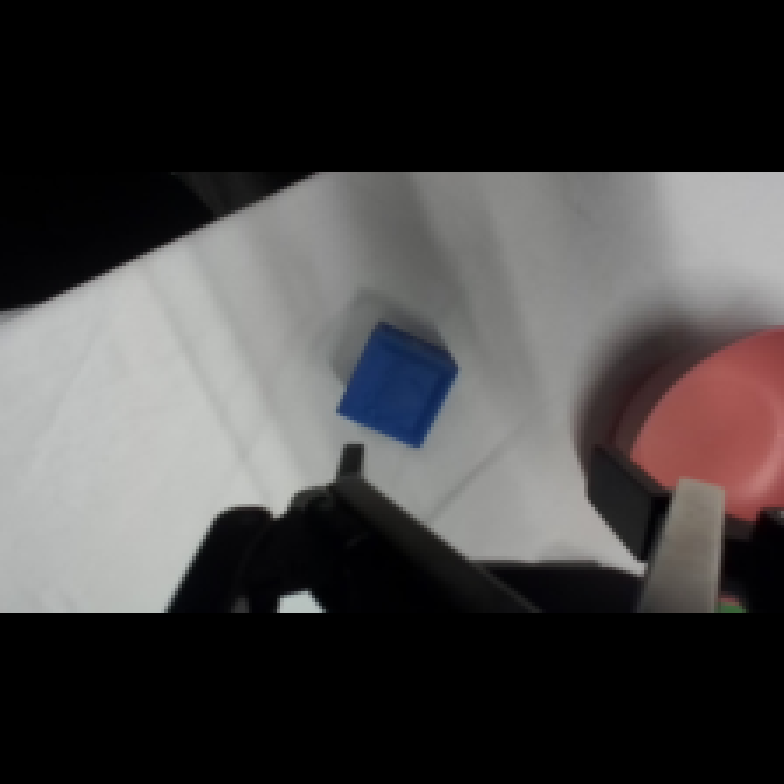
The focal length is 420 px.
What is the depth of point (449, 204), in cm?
27.2
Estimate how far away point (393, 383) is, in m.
0.25
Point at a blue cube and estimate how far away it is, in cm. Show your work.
Location: (397, 386)
Endpoints: (357, 367), (443, 405)
Apparent size = √((443 − 357)² + (405 − 367)²) = 94 px
Actual size ≈ 5.6 cm
Distance from the camera = focal length × actual size / apparent size = 420 × 5.6 / 94 = 25.0 cm
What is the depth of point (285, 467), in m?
0.32
